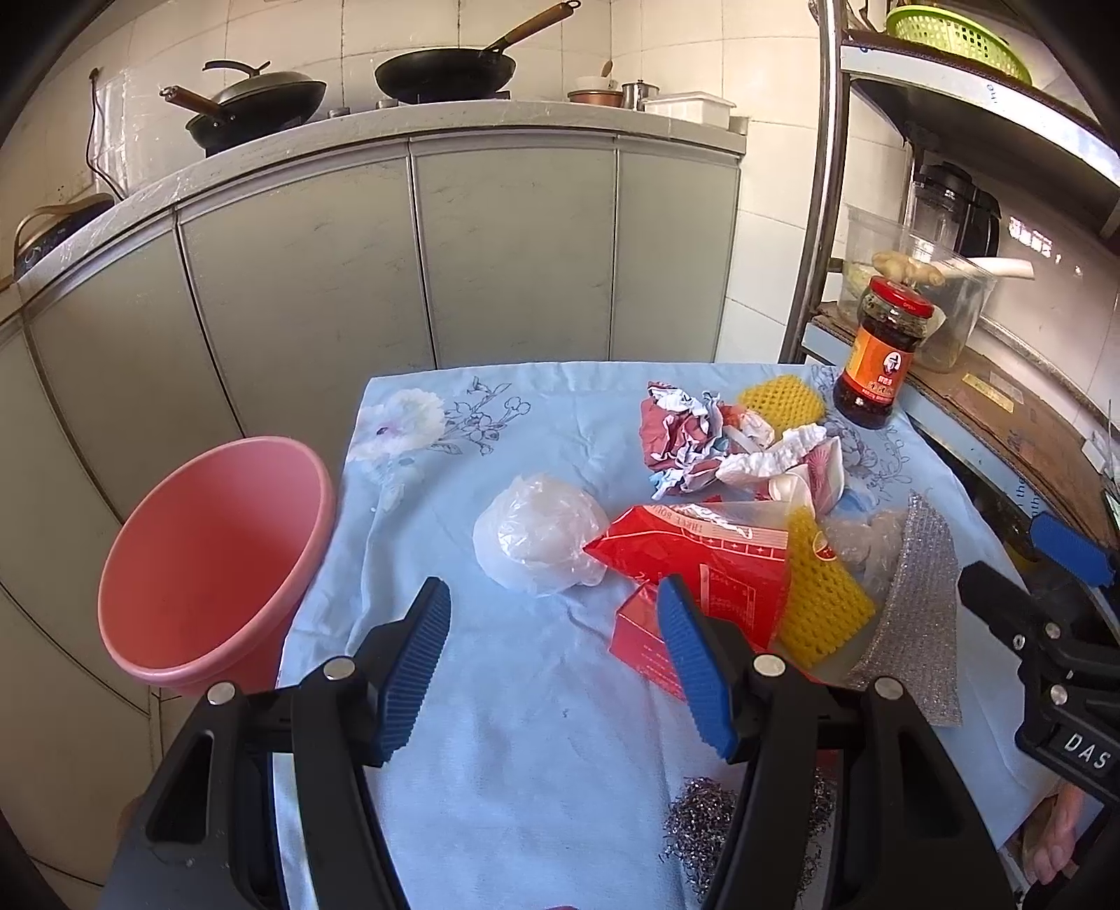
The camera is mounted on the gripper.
<question>Before I do anything, I need to know how wide the crumpled white plastic bag is.</question>
<answer>about 5.8 centimeters</answer>
<question>hey which is further back, the red foil packet or the pink bin</question>
<answer>the pink bin</answer>
<question>How far is the red foil packet at (701, 561) to the pink bin at (211, 561)?</question>
<answer>about 41.3 centimeters</answer>
